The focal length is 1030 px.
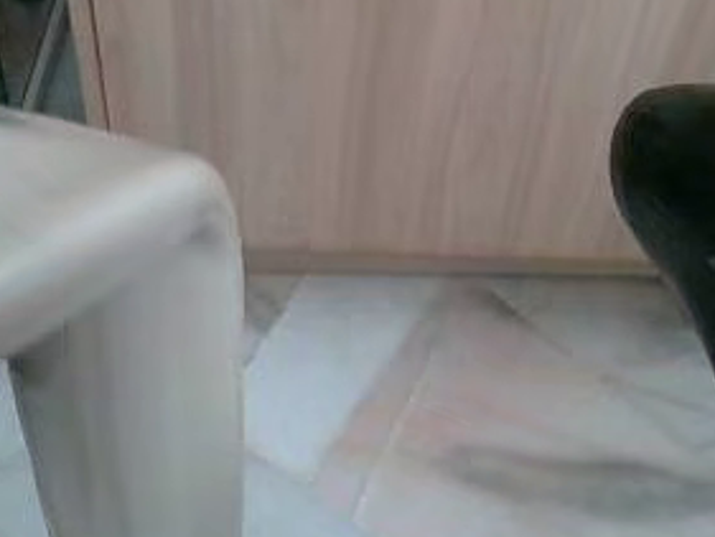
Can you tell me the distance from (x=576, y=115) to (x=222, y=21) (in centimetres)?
29.9

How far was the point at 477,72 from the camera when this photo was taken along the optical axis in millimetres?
819

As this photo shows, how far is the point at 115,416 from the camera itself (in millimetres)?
94

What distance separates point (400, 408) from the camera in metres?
0.971

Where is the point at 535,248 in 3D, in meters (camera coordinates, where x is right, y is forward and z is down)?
(0.161, 0.979, -0.021)

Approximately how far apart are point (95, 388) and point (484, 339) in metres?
0.950

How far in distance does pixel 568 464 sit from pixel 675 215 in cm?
88.6

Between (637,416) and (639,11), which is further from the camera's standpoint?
(637,416)

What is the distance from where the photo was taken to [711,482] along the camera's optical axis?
0.952 m

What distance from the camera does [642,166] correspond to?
0.325 feet

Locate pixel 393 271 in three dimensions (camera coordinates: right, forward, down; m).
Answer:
(0.033, 1.021, 0.000)

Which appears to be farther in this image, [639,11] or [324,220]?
[324,220]

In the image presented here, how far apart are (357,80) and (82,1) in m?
0.224

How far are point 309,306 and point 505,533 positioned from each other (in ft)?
0.926

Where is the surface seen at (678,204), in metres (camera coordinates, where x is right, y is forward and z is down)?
(0.028, 0.094, -0.006)

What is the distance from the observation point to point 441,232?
0.960 m

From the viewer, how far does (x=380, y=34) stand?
2.579 ft

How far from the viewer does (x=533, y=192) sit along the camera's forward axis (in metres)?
0.923

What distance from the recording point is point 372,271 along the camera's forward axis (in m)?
1.022

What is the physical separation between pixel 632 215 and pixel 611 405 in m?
0.920
